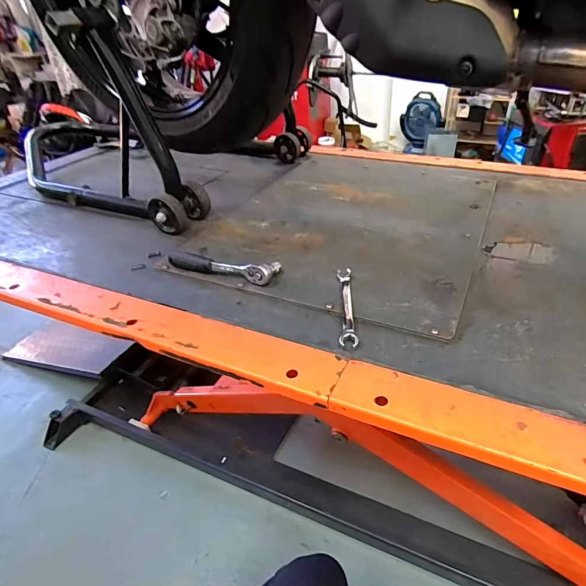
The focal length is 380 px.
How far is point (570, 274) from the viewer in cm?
56.6

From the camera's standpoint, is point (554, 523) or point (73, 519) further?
point (73, 519)

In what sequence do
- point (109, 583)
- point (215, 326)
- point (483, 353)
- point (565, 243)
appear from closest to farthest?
point (483, 353), point (215, 326), point (565, 243), point (109, 583)

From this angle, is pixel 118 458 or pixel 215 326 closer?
pixel 215 326

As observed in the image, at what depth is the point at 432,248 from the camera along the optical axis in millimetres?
655

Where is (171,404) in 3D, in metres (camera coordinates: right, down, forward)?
(-0.400, 0.379, 1.297)

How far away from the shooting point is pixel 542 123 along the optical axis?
2102 mm

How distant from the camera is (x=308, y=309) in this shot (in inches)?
21.54

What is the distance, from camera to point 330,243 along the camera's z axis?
70.2cm

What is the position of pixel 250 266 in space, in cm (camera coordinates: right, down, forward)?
(-6.2, -3.7, 59.9)

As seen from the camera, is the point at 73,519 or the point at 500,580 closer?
the point at 500,580

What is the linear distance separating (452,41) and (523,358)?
0.387 m

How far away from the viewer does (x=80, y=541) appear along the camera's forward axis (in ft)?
3.578

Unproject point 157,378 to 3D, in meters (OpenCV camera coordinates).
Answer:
(-0.480, 0.314, 1.408)

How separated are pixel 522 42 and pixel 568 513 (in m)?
1.091

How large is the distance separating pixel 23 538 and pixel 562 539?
1368 millimetres

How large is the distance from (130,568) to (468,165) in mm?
1421

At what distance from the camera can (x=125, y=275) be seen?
67.3 cm

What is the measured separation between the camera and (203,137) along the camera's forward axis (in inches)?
33.98

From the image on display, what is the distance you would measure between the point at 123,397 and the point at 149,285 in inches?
38.87

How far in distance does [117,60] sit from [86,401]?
115.2 centimetres

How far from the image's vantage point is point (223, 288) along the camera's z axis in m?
0.623

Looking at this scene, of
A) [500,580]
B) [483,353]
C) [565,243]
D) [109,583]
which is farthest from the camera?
[109,583]
